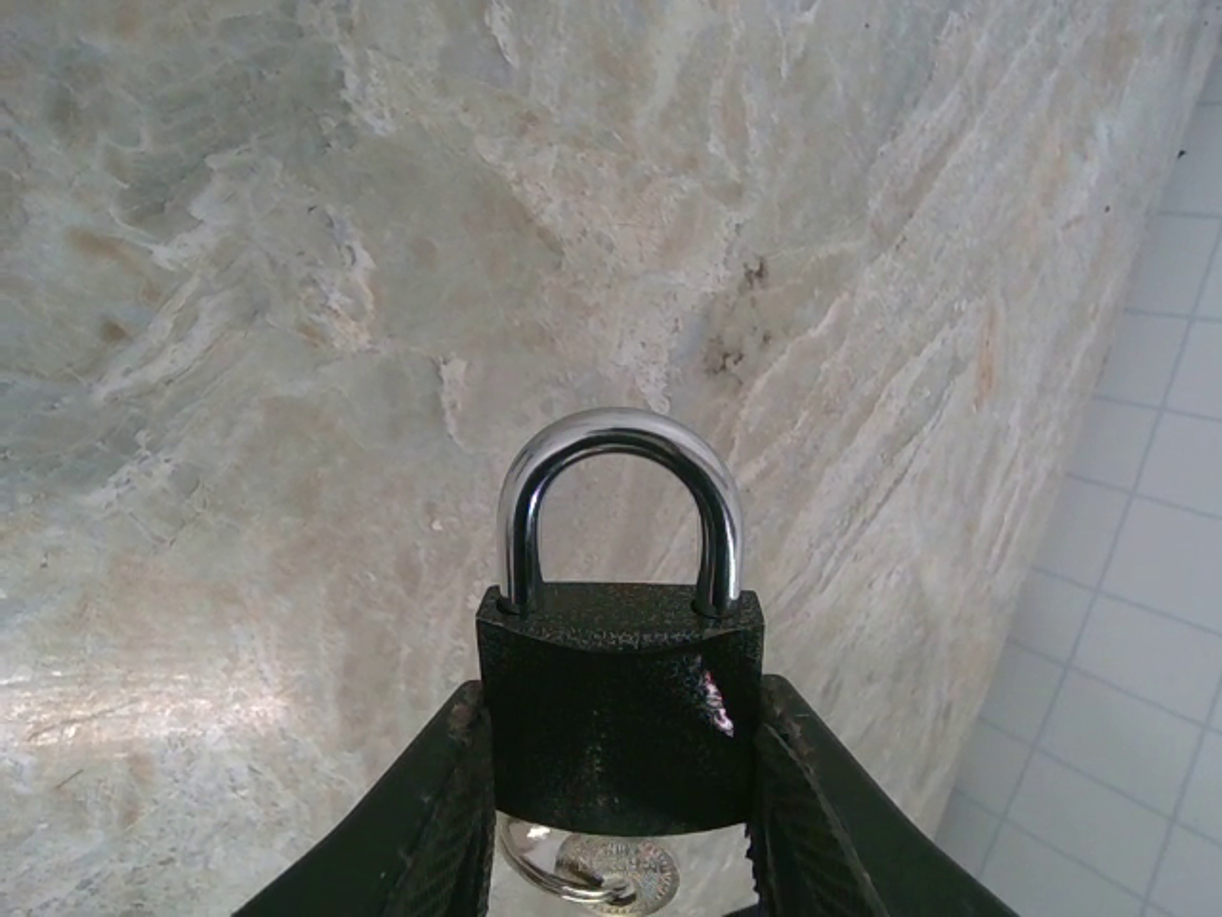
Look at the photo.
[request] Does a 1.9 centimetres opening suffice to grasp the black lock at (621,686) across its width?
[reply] no
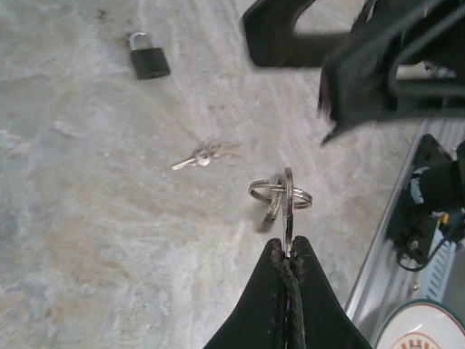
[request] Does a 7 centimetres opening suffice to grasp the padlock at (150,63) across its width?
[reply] yes
